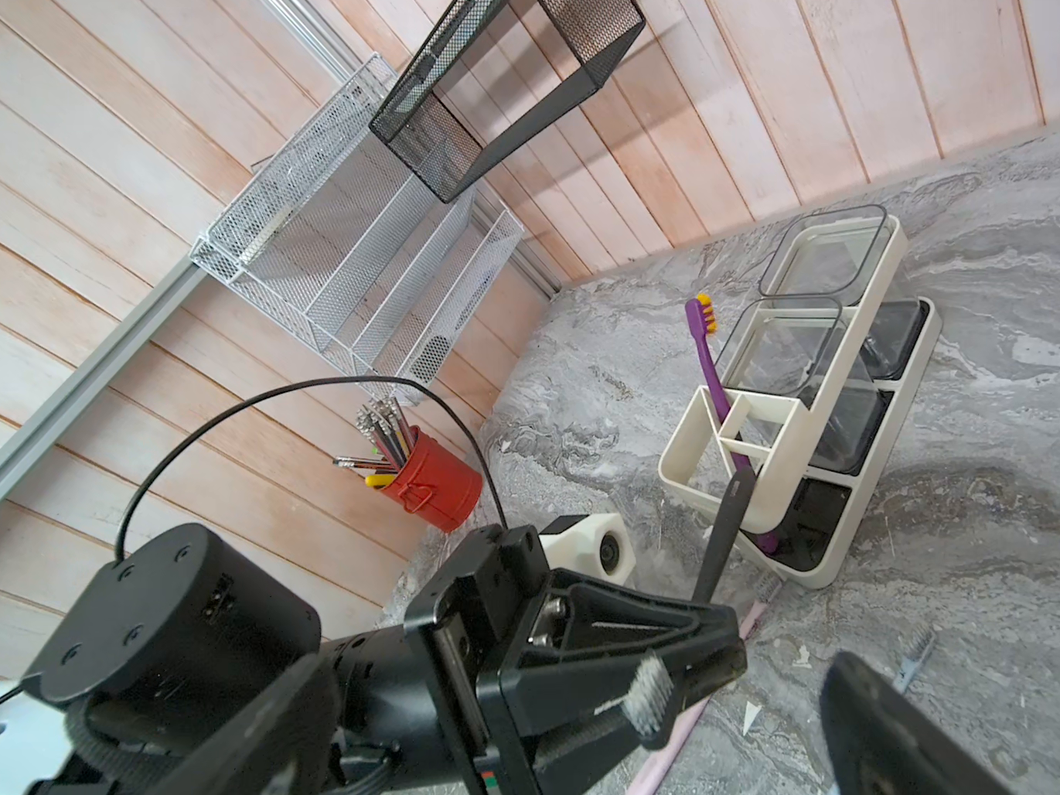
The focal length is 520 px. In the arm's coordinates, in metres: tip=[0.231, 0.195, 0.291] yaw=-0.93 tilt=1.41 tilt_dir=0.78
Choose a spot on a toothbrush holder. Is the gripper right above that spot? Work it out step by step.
Toothbrush holder: at (794, 431)
Where the gripper would land: below the picture
Gap right in the picture ≈ 0.020 m
Gap up in the picture ≈ 0.191 m
Picture right, in the arm's axes = (cos(yaw), sin(yaw)) = (cos(-0.93), sin(-0.93)) = (0.598, -0.802)
Picture up, in the arm's axes = (-sin(yaw), cos(yaw)) = (0.802, 0.598)
Move = gap right * picture right + gap up * picture up = 0.020 * (0.598, -0.802) + 0.191 * (0.802, 0.598) = (0.165, 0.098) m
Target = tip + move = (0.231, 0.195) + (0.165, 0.098) = (0.396, 0.293) m
Distance to move = sqrt(0.165^2 + 0.098^2) = 0.192 m
Lined up (within 0.02 m)? 0.192 >= 0.02, so no
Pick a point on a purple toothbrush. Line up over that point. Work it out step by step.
Purple toothbrush: at (710, 366)
Where the gripper would land: below the picture
Gap right in the picture ≈ -0.009 m
Gap up in the picture ≈ 0.249 m
Picture right, in the arm's axes = (cos(yaw), sin(yaw)) = (cos(-0.93), sin(-0.93)) = (0.598, -0.802)
Picture up, in the arm's axes = (-sin(yaw), cos(yaw)) = (0.802, 0.598)
Move = gap right * picture right + gap up * picture up = -0.009 * (0.598, -0.802) + 0.249 * (0.802, 0.598) = (0.194, 0.156) m
Target = tip + move = (0.231, 0.195) + (0.194, 0.156) = (0.425, 0.351) m
Distance to move = sqrt(0.194^2 + 0.156^2) = 0.249 m
Already lined up (within 0.02 m)? 0.249 >= 0.02, so no
